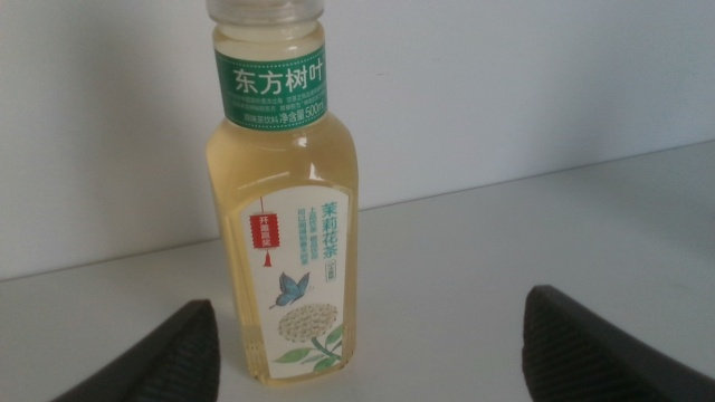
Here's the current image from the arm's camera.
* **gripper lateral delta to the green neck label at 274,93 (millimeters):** 33 to the left
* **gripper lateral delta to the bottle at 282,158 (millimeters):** 32 to the left
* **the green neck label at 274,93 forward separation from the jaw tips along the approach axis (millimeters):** 77
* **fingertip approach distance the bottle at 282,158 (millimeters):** 78
